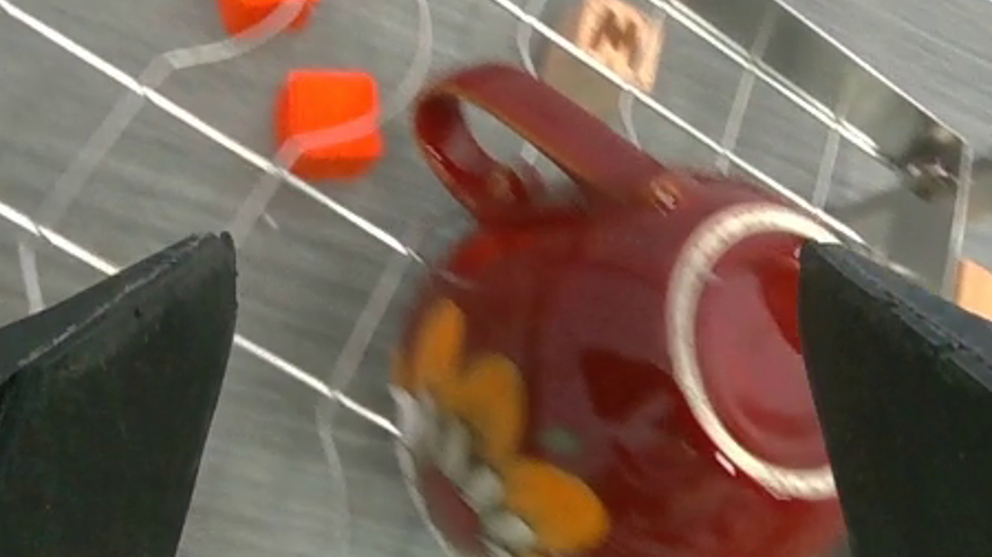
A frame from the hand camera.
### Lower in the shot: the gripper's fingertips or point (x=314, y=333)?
Point (x=314, y=333)

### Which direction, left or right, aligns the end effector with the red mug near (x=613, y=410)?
Right

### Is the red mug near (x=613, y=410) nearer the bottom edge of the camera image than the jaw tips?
Yes

